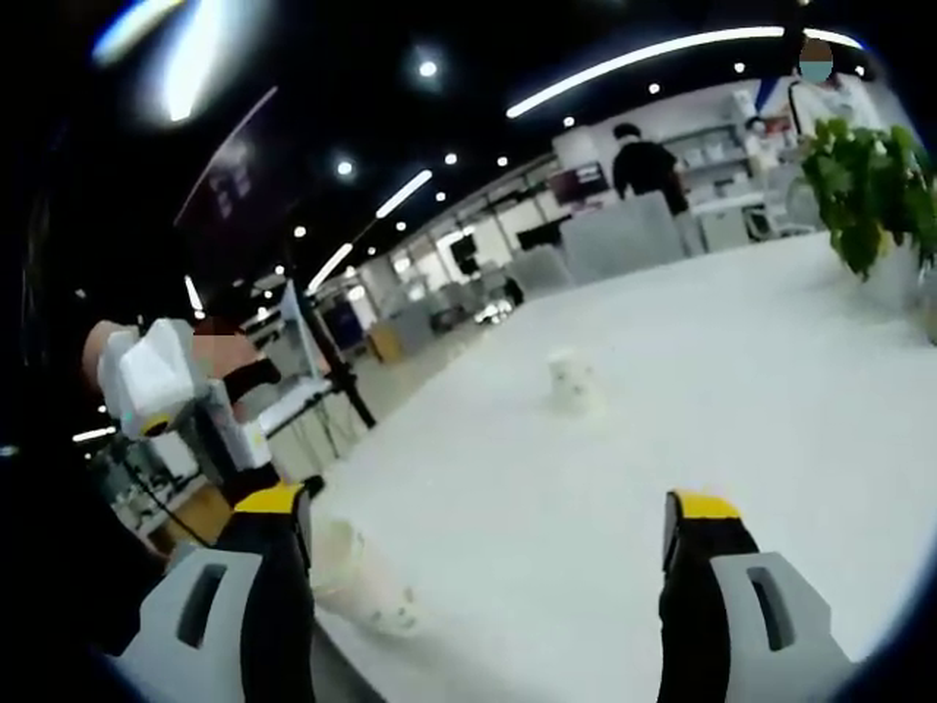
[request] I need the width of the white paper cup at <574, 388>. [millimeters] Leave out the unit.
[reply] 59
